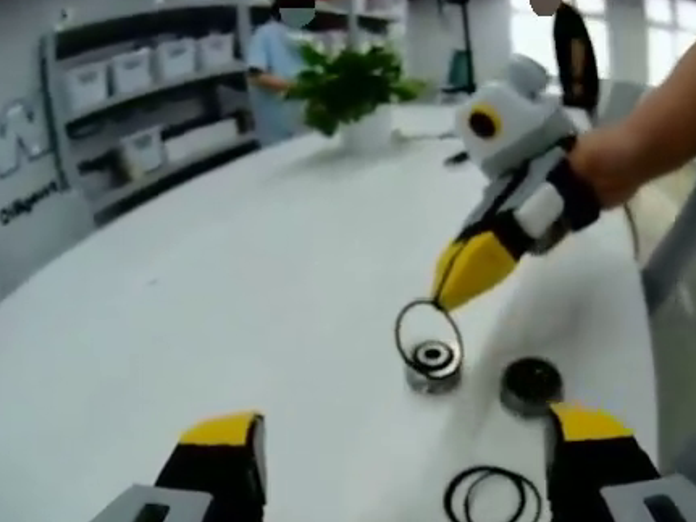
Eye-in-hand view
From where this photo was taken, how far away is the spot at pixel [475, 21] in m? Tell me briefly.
Approximately 3.70m.
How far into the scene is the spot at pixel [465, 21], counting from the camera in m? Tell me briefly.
1.68m or so.
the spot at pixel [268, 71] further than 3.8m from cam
no
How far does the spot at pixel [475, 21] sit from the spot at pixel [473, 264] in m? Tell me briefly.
Roughly 5.12m.
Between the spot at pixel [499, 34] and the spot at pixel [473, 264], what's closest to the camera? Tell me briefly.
Should be the spot at pixel [473, 264].
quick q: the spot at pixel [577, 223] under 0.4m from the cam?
yes
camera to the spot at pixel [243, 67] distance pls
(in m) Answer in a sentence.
The depth is 2.12m.
